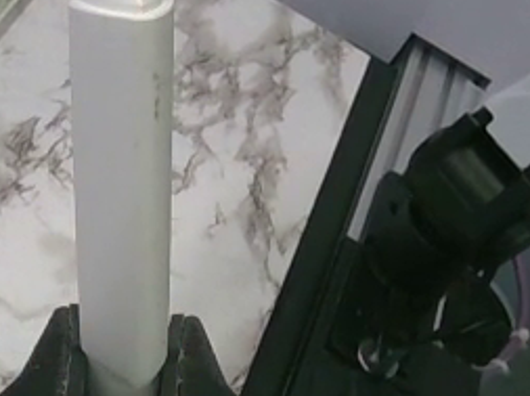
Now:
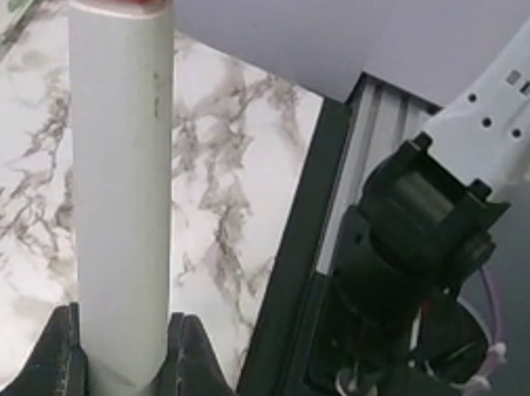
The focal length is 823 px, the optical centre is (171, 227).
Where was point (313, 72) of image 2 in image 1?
[361, 28]
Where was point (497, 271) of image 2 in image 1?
[528, 255]
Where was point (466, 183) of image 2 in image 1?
[521, 166]
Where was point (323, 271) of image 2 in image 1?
[354, 237]
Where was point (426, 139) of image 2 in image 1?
[486, 115]
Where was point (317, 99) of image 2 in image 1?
[363, 57]
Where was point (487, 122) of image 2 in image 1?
out of view
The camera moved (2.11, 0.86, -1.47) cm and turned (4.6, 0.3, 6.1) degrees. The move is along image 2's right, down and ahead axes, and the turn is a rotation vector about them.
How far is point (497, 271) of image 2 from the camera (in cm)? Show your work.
In image 1: (528, 255)
Lens distortion: small
With the camera's turn undone = (528, 255) rotated by (-4.6, -0.3, -6.1) degrees = (529, 283)
Shift in x = 529 − 497 = 32 px
Pixels from centre = 529 − 171 = 358 px
Depth = (focal length × move right − pixels from centre × move ahead) ÷ shift = (823 × 2.11 − 358 × (-1.47)) ÷ 32 = (1736.53 − (-526.26)) ÷ 32 = 2262.79 ÷ 32 = 70.7 cm
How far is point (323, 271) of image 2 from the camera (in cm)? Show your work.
In image 1: (354, 237)
Lens distortion: small
With the camera's turn undone = (354, 237) rotated by (-4.6, -0.3, -6.1) degrees = (354, 284)
Shift in x = 354 − 323 = 31 px
Pixels from centre = 354 − 171 = 183 px
Depth = (focal length × move right − pixels from centre × move ahead) ÷ shift = (823 × 2.11 − 183 × (-1.47)) ÷ 31 = (1736.53 − (-269.01)) ÷ 31 = 2005.54 ÷ 31 = 64.7 cm
